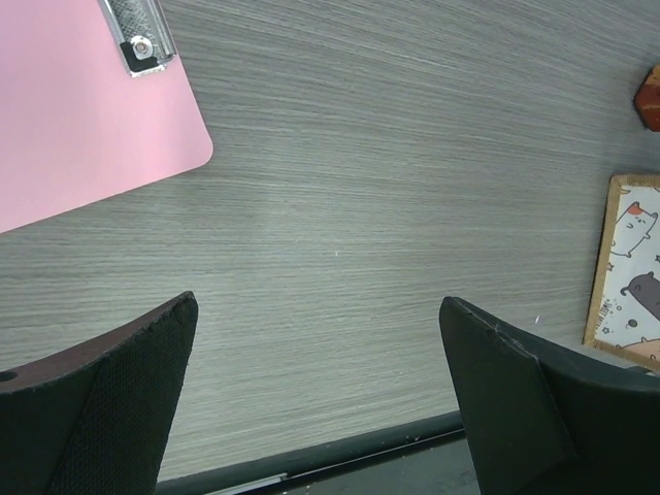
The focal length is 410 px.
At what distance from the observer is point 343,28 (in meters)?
0.28

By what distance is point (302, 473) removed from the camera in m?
0.36

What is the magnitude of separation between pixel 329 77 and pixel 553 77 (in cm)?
24.4

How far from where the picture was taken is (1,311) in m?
0.23

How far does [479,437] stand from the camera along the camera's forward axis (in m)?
0.11

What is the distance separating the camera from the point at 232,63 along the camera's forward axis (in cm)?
25.5

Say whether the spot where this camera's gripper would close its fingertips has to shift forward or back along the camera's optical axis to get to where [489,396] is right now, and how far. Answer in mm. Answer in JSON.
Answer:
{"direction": "back", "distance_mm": 43}

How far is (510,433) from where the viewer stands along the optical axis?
0.09 m

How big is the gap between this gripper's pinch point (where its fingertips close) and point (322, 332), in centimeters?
18.9

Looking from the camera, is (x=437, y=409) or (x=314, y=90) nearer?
(x=314, y=90)

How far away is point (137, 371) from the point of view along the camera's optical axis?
10.0cm

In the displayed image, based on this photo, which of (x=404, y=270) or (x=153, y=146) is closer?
(x=153, y=146)

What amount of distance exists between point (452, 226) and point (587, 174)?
199 mm

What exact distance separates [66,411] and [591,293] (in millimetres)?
573

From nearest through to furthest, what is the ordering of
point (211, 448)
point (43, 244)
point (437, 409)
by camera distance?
point (43, 244)
point (211, 448)
point (437, 409)

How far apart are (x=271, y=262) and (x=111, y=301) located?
107 mm

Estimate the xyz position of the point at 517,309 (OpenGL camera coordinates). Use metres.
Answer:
(0.204, -0.066, -0.442)

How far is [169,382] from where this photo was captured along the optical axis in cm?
12.1

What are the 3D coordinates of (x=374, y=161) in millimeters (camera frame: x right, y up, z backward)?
(34, 69, -318)

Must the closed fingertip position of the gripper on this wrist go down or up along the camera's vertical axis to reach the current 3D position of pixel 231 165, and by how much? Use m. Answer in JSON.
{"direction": "up", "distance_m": 0.074}

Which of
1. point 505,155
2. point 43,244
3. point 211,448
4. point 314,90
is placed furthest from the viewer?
point 505,155

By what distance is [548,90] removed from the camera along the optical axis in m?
0.39

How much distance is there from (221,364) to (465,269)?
240mm

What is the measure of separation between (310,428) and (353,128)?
0.25 meters

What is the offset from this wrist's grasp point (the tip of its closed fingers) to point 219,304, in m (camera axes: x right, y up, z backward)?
(-0.076, -0.021, -0.137)

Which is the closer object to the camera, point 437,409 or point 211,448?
point 211,448

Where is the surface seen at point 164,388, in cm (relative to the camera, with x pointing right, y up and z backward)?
(-4.8, -4.0, -11.7)
